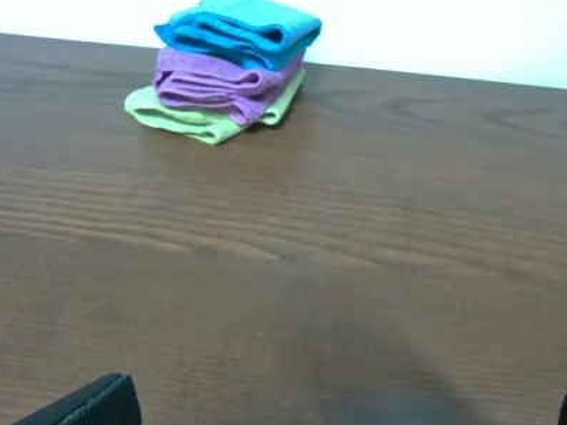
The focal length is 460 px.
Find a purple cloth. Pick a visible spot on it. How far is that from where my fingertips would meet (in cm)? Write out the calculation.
Where the fingertips would meet: pixel (341, 400), depth ≈ 9.5 cm
Purple cloth: pixel (198, 81), depth ≈ 41.0 cm
Forward = object depth - fingertip depth = 41.0 - 9.5 = 31.5 cm
Right of the fingertips ≈ -13.0 cm
Down from the fingertips ≈ -17.2 cm
Total distance = √(forward² + right² + down²) = √(31.5² + (-13.0)² + (-17.2)²) = 38.2 cm
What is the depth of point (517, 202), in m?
0.40
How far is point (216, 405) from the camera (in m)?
0.24
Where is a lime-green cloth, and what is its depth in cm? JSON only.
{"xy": [202, 124], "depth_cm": 42.2}
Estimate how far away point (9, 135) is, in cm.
40.5
